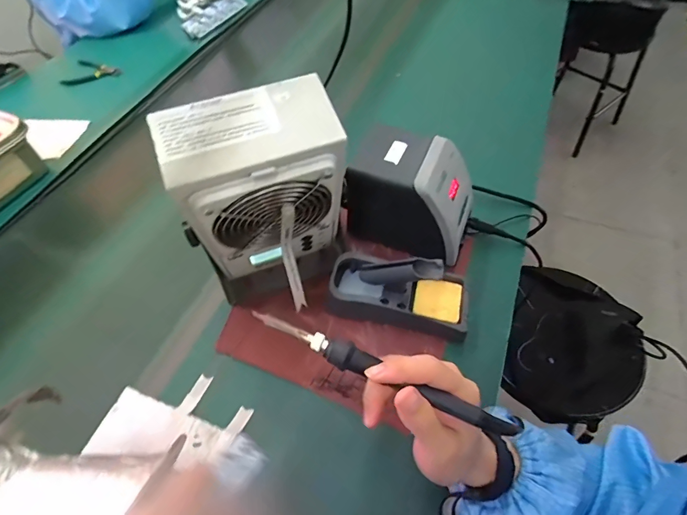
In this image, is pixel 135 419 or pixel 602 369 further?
pixel 602 369

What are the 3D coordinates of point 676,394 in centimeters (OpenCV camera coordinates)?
(93.5, 38.5, 110.8)

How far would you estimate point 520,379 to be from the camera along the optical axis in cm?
74.0

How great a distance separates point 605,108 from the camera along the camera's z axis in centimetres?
159.8

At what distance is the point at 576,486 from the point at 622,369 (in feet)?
1.774

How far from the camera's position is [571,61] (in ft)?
5.856

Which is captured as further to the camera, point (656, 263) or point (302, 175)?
point (656, 263)

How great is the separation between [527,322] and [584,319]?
103 mm

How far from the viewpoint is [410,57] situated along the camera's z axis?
1440 mm

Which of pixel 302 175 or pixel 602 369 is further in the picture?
pixel 602 369

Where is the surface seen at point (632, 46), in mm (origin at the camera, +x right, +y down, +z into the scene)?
(1017, -742, 1389)

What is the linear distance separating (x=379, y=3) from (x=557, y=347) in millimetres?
1142

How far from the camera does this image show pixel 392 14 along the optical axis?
4.251 feet

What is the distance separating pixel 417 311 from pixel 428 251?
0.096 m

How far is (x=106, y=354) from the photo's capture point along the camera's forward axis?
0.462 m

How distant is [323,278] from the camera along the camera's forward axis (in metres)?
0.531

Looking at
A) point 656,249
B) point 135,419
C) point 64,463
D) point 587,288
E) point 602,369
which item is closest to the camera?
point 64,463

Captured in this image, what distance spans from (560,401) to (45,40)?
5.655 ft

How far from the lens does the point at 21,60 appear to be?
110.5 cm

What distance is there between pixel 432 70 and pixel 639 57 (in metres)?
0.820

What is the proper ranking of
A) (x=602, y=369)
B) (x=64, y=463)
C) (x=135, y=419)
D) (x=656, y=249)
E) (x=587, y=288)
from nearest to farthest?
1. (x=64, y=463)
2. (x=135, y=419)
3. (x=602, y=369)
4. (x=587, y=288)
5. (x=656, y=249)

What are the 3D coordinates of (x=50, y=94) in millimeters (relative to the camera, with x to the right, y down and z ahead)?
(-631, -350, 850)

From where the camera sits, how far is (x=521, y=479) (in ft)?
1.059
